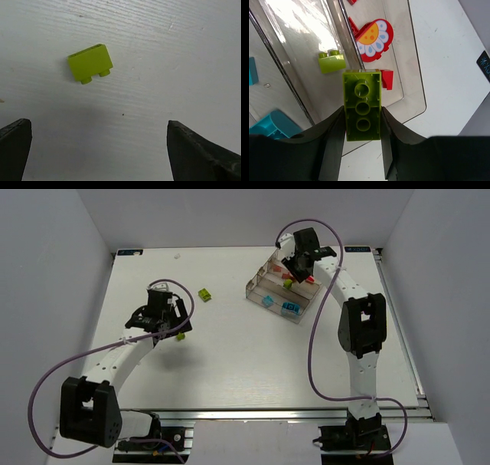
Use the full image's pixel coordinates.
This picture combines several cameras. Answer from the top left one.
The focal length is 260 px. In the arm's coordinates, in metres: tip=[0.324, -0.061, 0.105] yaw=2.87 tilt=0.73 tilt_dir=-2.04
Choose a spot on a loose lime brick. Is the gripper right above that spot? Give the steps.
Loose lime brick: at (90, 64)
Spot straight below the gripper: (84, 98)
Offset right in the picture: about 0.002 m
Offset up in the picture: about 0.033 m
Picture right, in the arm's axes = (cos(yaw), sin(yaw)) = (cos(2.87), sin(2.87)) = (-0.963, 0.268)
Picture up, in the arm's axes = (-sin(yaw), cos(yaw)) = (-0.268, -0.963)
Move = offset right * picture right + offset up * picture up = 0.002 * (-0.963, 0.268) + 0.033 * (-0.268, -0.963) = (-0.011, -0.031) m
Goal = tip + move = (0.324, -0.061) + (-0.011, -0.031) = (0.313, -0.092) m
Distance to move = sqrt((-0.011)^2 + (-0.031)^2) = 0.033 m
Lined up (within 0.02 m)? 0.033 >= 0.02, so no
